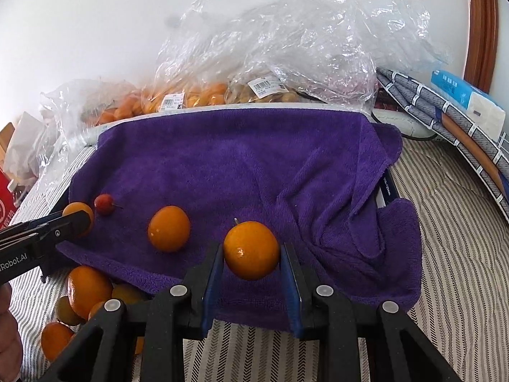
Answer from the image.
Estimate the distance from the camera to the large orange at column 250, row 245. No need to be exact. 0.11 m
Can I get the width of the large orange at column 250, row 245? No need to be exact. 0.03 m
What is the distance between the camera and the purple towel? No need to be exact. 0.20 m
